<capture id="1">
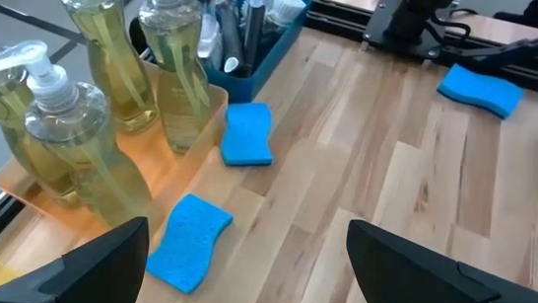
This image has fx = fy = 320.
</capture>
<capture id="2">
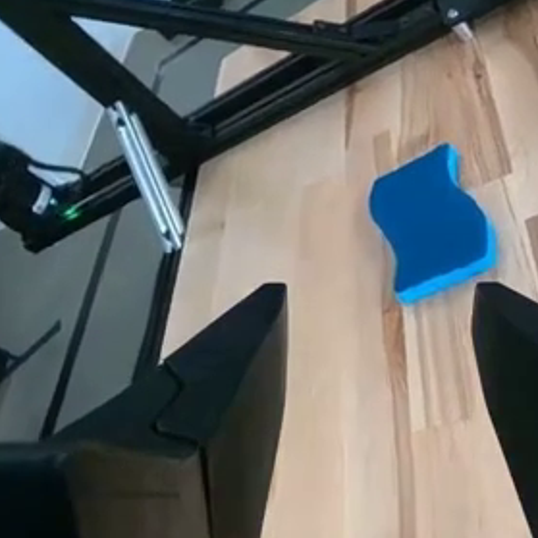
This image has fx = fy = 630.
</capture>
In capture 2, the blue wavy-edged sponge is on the right.
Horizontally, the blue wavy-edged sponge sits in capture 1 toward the left.
